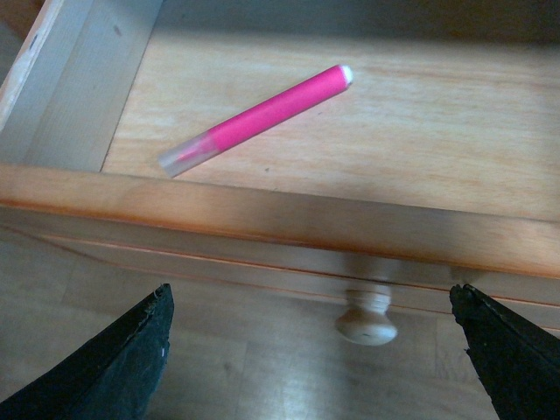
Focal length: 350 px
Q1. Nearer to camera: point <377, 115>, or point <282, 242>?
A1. point <282, 242>

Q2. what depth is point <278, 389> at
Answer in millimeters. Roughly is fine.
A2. 441

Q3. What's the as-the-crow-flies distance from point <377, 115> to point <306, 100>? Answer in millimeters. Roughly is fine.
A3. 45

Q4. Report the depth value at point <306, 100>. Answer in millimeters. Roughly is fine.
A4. 217

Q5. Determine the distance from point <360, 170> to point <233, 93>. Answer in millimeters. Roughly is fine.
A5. 101

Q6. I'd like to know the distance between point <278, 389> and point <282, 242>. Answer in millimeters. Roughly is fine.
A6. 418

